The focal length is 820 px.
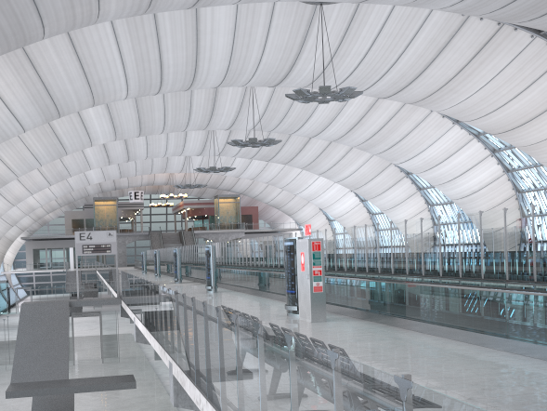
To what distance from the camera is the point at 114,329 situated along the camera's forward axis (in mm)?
51059

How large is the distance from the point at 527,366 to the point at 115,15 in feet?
83.7

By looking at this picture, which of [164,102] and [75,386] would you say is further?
[164,102]

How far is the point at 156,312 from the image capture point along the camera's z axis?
49.7 ft

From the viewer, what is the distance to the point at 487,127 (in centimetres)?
5524

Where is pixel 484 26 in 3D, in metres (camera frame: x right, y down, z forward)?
(11.64, -9.84, 45.68)

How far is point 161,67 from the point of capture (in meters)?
45.9

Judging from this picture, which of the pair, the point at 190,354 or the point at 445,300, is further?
the point at 445,300

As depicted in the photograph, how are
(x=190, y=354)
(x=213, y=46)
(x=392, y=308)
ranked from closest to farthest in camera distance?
(x=190, y=354) → (x=392, y=308) → (x=213, y=46)

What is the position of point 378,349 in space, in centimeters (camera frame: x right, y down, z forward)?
(163, 223, 1262)

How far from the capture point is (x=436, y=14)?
147 feet

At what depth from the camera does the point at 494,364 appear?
10.6 metres

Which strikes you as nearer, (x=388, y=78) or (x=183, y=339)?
(x=183, y=339)

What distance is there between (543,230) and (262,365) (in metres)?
9.01

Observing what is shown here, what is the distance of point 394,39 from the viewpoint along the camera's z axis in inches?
1829

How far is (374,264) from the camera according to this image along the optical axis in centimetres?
2185

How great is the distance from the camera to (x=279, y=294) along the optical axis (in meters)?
26.0

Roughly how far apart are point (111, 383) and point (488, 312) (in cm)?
1431

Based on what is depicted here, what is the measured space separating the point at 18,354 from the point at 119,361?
25160mm

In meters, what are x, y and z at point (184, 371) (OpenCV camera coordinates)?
(-1.19, 2.22, 10.96)

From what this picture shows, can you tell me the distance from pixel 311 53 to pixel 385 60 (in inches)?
177

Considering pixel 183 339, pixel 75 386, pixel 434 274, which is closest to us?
pixel 183 339

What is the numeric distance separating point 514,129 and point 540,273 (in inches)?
1644
